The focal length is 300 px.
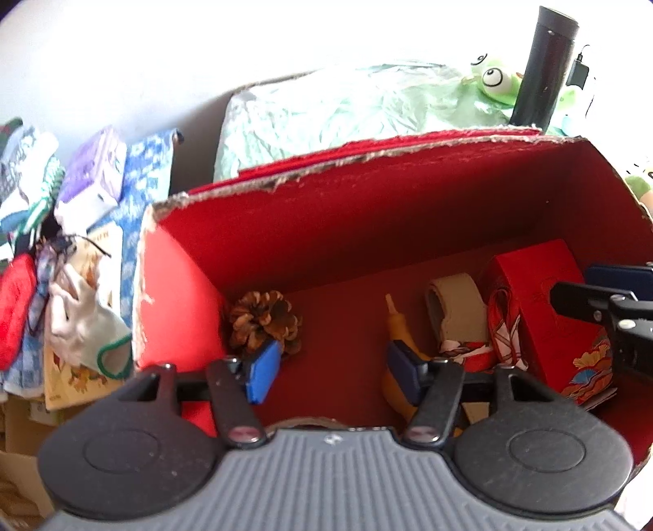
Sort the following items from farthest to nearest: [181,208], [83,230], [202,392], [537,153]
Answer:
[83,230], [537,153], [181,208], [202,392]

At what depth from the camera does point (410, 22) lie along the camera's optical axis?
0.395m

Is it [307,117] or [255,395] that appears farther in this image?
[307,117]

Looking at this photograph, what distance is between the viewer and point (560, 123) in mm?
364

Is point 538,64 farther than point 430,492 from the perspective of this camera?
Yes

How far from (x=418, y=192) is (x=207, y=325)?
0.153m

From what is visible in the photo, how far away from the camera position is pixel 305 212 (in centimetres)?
16.6

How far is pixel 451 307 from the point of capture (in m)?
0.195

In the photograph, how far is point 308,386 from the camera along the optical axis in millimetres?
208

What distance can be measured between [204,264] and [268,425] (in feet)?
0.397

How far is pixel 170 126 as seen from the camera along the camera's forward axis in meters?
0.484

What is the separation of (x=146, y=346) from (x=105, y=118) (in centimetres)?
59.1

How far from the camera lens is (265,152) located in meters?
0.343

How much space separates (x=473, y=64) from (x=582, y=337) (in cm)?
46.0

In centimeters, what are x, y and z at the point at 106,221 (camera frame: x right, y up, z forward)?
(-30.5, 6.5, 31.4)

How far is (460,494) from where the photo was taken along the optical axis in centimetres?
4.0

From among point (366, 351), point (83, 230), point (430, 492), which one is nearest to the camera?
point (430, 492)

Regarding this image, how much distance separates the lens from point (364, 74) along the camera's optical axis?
42.6 cm

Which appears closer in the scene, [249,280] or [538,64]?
[249,280]

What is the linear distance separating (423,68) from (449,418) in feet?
1.837

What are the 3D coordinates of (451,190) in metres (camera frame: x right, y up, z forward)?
(0.074, 0.051, 0.179)

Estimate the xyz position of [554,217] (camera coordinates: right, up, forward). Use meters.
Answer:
(0.193, 0.047, 0.215)

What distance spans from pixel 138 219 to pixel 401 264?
321 millimetres
